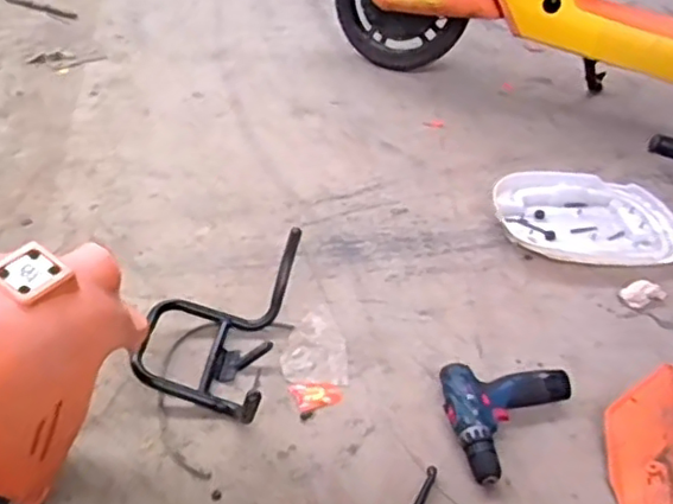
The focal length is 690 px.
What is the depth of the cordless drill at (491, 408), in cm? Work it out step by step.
Edge pixels: (442, 391), (571, 391)
True size ≈ 19.2 cm
Apparent size = 571 - 442 = 129 px
Depth = focal length * true size / apparent size = 690 * 19.2 / 129 = 102.7 cm
